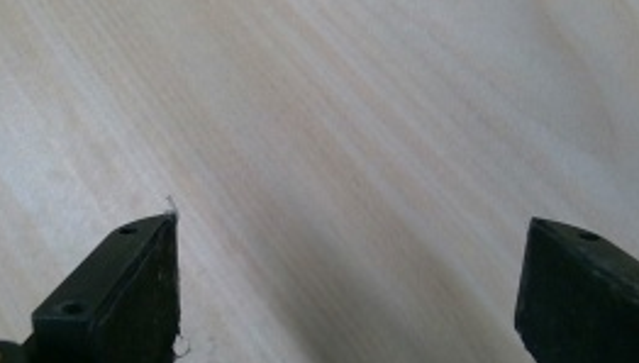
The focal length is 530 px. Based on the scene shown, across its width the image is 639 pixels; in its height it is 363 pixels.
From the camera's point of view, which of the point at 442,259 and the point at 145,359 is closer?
the point at 145,359

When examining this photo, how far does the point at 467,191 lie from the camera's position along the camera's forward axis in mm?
137

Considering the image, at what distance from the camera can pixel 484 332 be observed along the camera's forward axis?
132 mm

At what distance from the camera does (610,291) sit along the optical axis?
0.240 feet

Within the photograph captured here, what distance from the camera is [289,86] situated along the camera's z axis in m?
0.144

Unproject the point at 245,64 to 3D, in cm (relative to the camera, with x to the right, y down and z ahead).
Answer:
(-2.0, -3.2, 14.6)

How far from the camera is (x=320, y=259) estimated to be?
13.7 cm

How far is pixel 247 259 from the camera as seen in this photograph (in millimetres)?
139

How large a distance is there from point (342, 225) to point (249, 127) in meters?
0.036

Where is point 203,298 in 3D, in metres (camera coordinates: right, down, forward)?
(-0.031, 0.031, 0.138)

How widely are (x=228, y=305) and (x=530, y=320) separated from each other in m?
0.075

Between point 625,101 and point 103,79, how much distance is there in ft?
0.455

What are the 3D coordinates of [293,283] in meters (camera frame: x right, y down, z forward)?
(-0.007, 0.027, 0.137)

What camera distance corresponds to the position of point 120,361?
0.069 m

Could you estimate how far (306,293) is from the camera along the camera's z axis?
0.136m

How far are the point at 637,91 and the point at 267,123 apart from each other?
0.311ft

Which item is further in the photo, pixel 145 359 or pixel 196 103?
pixel 196 103

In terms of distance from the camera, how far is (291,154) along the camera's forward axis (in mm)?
142

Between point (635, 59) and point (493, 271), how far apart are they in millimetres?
65
